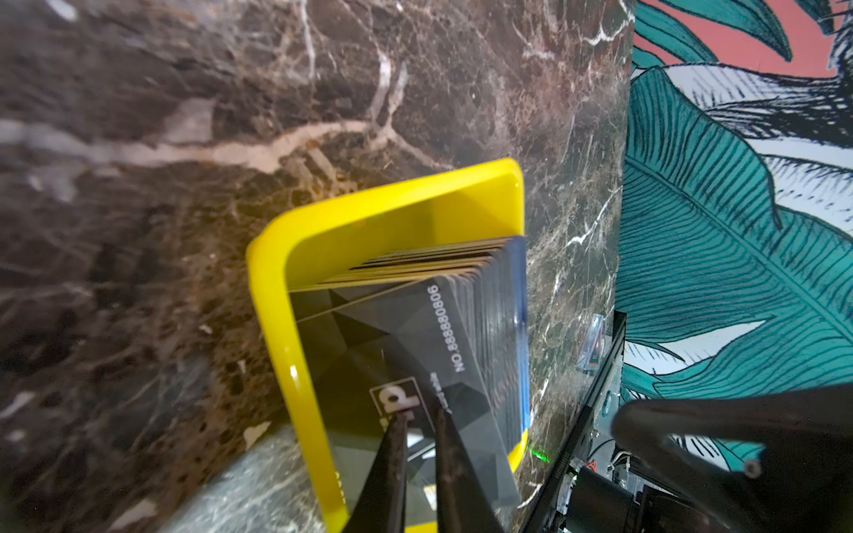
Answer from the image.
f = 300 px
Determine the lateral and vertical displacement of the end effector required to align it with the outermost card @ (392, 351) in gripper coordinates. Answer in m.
left by 0.007; up by 0.024

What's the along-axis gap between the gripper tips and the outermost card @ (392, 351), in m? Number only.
0.007

